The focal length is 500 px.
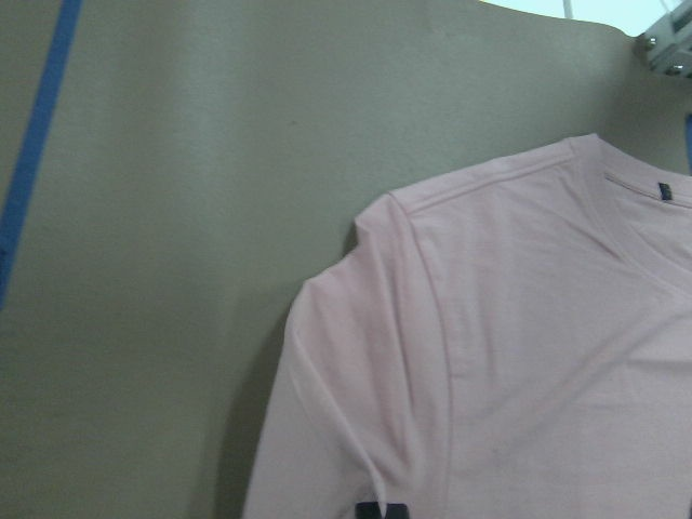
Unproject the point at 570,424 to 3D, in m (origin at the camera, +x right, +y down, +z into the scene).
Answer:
(0.117, 0.085, 0.262)

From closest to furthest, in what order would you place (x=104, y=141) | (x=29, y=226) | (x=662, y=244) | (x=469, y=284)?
1. (x=29, y=226)
2. (x=104, y=141)
3. (x=469, y=284)
4. (x=662, y=244)

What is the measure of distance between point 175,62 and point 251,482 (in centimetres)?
21.3

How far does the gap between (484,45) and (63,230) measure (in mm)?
271

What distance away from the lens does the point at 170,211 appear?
0.243 metres

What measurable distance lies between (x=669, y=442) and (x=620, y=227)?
12.6 centimetres

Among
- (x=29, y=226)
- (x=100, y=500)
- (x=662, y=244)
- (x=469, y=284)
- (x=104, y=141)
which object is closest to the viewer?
(x=100, y=500)

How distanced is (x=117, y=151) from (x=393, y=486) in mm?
206

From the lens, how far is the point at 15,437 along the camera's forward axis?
20.0 centimetres

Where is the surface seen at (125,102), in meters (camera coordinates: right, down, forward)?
(-0.111, -0.081, 0.253)

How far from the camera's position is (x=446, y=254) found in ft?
0.901

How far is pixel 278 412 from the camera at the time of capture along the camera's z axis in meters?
0.219

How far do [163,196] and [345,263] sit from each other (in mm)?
95

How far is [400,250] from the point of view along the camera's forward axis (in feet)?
0.877

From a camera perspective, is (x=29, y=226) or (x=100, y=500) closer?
(x=100, y=500)

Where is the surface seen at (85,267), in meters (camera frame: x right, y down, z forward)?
(-0.117, 0.002, 0.225)

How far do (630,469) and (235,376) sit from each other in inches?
8.31

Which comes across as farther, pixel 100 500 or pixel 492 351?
pixel 492 351

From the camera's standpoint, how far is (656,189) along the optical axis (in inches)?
12.89

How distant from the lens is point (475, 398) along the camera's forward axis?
9.96 inches

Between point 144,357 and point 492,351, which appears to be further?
point 492,351

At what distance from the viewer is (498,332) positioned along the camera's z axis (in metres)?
0.268

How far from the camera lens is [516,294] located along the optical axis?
27.8 centimetres
